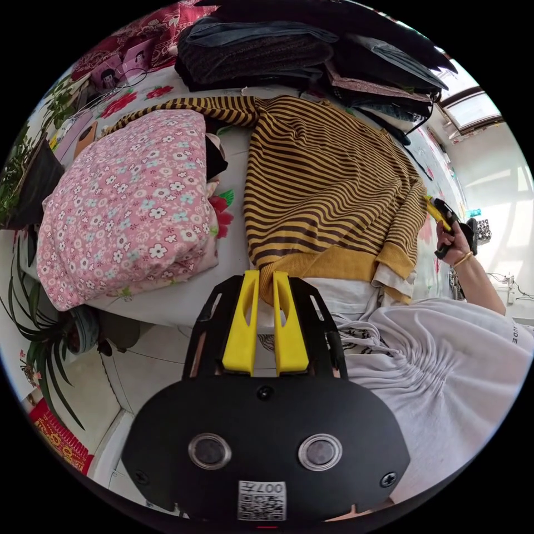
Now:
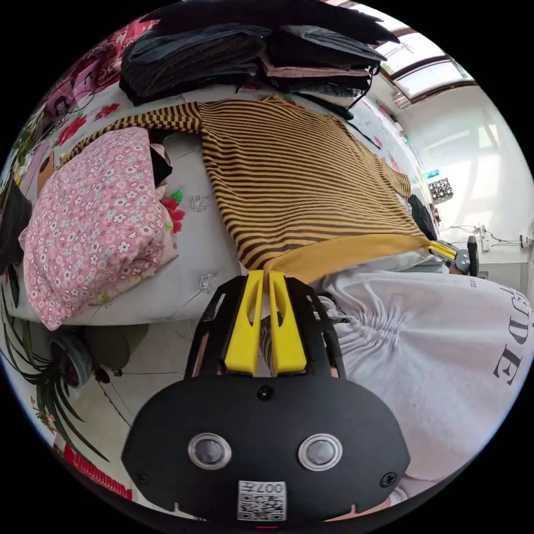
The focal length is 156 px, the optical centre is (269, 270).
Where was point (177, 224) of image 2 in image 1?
[222, 228]
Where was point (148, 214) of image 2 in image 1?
[195, 216]
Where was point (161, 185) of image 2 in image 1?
[212, 181]
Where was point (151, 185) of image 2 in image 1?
[202, 179]
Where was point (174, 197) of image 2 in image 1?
[224, 197]
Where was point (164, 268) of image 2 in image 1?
[200, 276]
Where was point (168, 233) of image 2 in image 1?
[212, 239]
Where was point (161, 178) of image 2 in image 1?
[214, 173]
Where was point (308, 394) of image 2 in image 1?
on the gripper
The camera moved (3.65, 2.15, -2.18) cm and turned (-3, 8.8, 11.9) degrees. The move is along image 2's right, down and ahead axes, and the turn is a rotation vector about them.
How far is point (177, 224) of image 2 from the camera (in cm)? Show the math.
In image 1: (222, 228)
Lens distortion: too large to triangulate
Depth by eye ≈ 20.9 cm
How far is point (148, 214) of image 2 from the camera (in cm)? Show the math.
In image 1: (195, 216)
Lens distortion: too large to triangulate
Depth by eye ≈ 12.8 cm
